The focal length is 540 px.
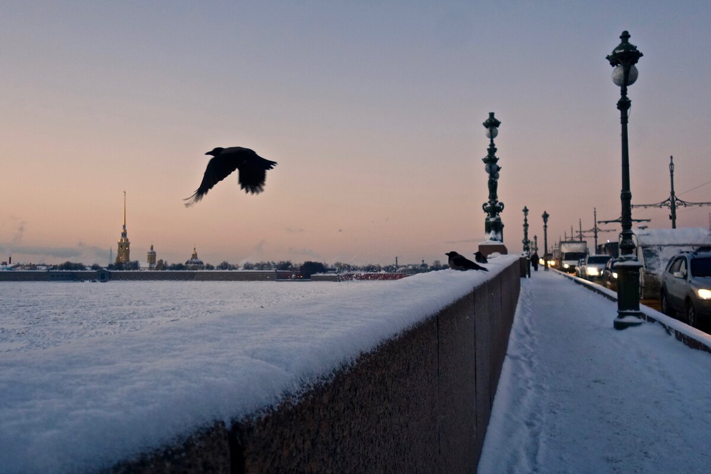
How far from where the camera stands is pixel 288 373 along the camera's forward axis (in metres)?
1.24

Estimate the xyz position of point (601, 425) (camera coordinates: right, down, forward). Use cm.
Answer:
(232, 178, 511)

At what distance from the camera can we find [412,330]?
2230mm

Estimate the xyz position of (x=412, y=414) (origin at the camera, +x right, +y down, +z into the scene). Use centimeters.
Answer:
(23, 74, 225)

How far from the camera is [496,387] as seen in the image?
19.8ft

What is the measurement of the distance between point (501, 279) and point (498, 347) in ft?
5.27

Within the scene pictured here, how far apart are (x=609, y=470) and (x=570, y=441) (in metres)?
0.58

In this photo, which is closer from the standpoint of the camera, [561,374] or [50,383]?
[50,383]

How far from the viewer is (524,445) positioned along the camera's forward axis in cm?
462

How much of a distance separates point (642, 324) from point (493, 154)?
37.4 ft

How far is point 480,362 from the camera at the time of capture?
14.7 feet

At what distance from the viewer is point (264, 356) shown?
1.29 meters

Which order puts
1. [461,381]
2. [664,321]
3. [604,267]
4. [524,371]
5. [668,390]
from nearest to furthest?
1. [461,381]
2. [668,390]
3. [524,371]
4. [664,321]
5. [604,267]

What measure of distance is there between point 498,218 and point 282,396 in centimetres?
2103

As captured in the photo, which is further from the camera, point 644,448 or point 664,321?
point 664,321

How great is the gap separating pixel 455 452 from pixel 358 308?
143cm

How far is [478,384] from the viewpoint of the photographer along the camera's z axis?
4.30m

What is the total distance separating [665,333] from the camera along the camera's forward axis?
30.1 feet

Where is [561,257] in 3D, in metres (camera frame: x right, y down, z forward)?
(21.35, 2.12, 56.09)

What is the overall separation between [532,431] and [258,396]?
452cm

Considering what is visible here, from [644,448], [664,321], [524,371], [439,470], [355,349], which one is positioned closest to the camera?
[355,349]

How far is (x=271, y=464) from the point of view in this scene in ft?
3.70

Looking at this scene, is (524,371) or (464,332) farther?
(524,371)
